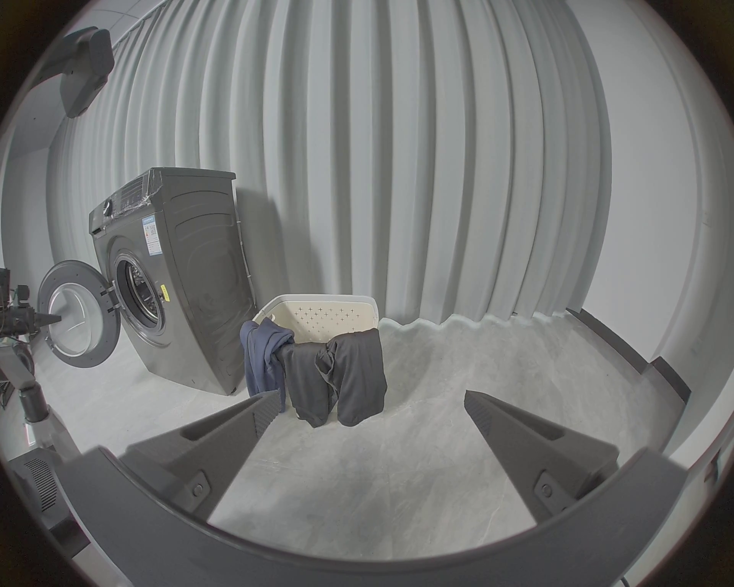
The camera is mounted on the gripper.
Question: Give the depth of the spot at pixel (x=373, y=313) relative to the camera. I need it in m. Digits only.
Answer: 0.67

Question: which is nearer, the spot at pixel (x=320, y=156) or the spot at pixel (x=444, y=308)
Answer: spot at pixel (x=320, y=156)

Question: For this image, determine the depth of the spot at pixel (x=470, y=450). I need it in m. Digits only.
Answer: 0.48

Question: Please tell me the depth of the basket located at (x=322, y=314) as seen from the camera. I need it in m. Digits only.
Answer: 0.74

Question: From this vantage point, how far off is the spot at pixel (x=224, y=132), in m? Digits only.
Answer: 0.68

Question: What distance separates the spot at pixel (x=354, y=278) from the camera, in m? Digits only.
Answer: 1.04

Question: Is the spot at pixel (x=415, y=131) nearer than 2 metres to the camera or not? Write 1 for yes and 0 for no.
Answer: 1

